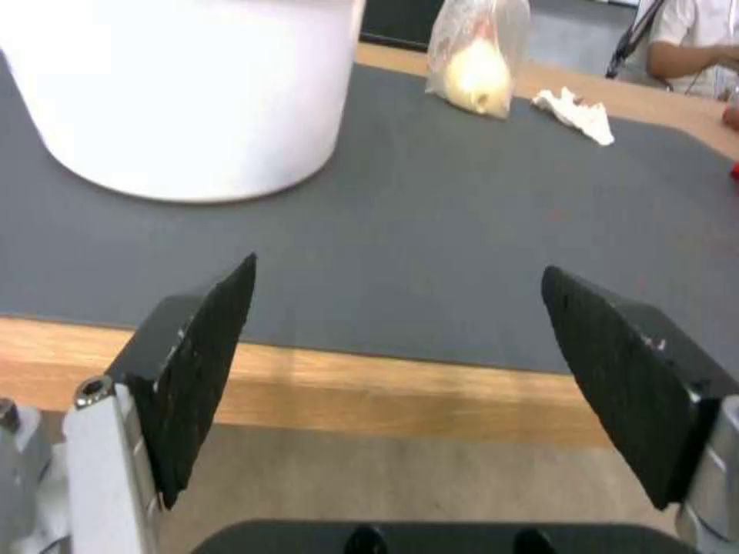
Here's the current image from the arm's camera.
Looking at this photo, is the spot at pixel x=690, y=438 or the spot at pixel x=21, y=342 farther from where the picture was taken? the spot at pixel x=21, y=342
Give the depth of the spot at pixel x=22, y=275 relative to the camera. 15 centimeters
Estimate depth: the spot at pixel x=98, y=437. 7 centimeters
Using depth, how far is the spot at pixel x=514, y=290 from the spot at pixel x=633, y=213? 17 centimeters
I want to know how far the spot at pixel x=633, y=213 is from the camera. 30 centimeters
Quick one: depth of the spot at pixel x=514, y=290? 20 centimeters
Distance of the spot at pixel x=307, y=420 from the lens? 15 centimeters
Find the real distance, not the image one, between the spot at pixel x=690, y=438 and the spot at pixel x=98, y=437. 11 centimeters
